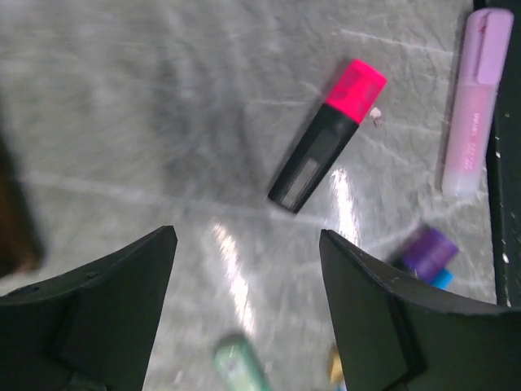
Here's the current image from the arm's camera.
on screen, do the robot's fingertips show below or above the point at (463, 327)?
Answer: above
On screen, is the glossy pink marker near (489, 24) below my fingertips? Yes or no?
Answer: no
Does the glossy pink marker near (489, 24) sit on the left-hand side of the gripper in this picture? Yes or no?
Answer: no
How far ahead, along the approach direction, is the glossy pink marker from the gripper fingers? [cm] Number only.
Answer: 12.1
